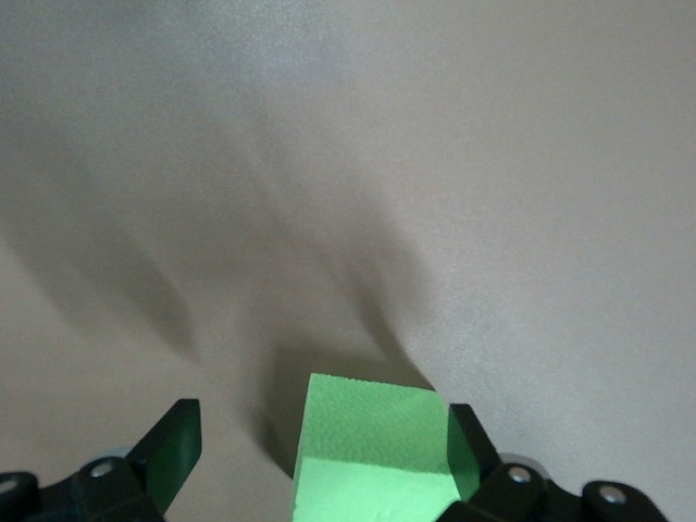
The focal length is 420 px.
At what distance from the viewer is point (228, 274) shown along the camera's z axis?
18.1 centimetres

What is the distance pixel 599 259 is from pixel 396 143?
104 mm

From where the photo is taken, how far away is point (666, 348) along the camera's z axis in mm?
197

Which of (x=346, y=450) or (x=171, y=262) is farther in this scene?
(x=171, y=262)

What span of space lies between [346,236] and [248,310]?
5.4 centimetres

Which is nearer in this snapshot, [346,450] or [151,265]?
[346,450]

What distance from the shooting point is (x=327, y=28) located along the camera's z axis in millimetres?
162

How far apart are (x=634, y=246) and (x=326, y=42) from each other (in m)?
0.158

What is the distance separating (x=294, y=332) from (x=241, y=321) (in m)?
0.023

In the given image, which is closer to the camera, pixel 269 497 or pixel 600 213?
pixel 600 213

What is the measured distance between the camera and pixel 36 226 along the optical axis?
0.569 ft

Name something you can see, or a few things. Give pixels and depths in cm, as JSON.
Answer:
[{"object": "green block", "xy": [370, 446], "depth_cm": 15.2}]

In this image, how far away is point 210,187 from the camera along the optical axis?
0.567ft

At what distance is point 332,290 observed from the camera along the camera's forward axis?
184 millimetres

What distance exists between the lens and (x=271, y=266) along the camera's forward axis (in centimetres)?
18.1

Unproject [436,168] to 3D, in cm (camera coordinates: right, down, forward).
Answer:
(3.5, -4.1, 17.5)

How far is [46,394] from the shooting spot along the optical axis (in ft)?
0.621

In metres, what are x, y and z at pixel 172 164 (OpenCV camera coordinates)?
(-0.073, -0.041, 0.170)
